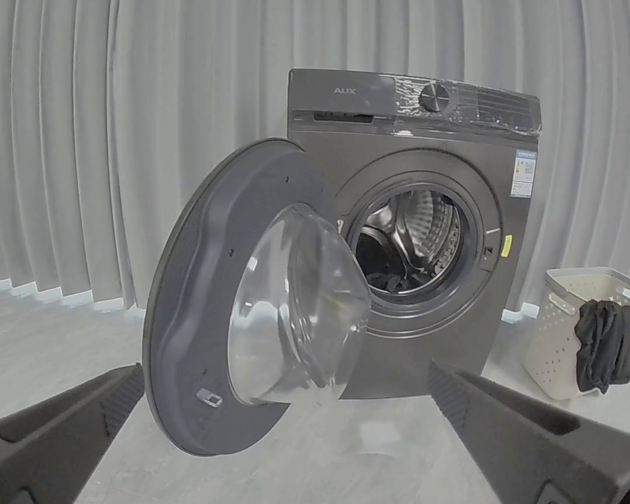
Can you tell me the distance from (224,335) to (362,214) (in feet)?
1.428

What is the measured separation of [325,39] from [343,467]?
4.233 feet

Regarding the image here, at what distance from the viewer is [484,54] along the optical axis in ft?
3.078

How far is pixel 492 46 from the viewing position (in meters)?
0.911

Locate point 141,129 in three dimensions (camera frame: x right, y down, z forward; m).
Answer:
(-0.610, -0.426, 0.902)

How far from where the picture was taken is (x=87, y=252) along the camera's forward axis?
1.037 m

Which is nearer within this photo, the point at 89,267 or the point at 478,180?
the point at 478,180

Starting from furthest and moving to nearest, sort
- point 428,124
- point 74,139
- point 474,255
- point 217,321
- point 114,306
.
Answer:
point 114,306 > point 74,139 > point 474,255 > point 428,124 > point 217,321

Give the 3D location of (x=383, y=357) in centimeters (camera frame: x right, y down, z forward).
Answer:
(18.5, 28.1, 78.7)

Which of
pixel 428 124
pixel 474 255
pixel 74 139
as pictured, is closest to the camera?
pixel 428 124

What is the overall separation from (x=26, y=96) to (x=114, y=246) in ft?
2.490

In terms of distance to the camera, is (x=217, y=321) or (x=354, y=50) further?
(x=354, y=50)

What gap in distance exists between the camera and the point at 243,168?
0.296 metres

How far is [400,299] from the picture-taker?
0.778 metres

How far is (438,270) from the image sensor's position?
2.740 ft

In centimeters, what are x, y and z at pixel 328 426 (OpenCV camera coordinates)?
(4.4, 46.8, 75.9)

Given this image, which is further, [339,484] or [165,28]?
[165,28]

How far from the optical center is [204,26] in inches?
31.04

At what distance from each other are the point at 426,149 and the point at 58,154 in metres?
1.301

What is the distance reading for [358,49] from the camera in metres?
0.902

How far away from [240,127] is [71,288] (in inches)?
41.25

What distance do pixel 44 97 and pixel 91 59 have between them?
0.879 ft

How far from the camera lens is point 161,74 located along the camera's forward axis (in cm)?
83.8
